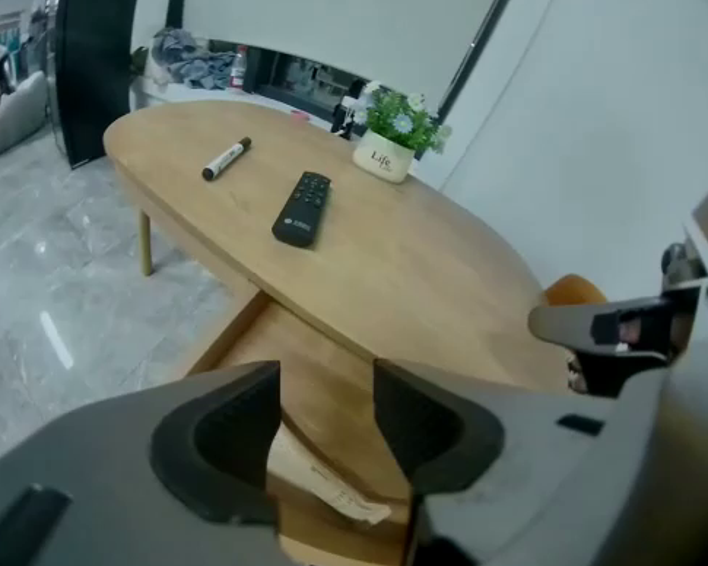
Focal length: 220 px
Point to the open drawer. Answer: <311, 372>
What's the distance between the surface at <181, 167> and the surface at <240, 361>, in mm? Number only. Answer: 261
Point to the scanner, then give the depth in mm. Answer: No scanner in this image.
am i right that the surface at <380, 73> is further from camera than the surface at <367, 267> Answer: Yes.
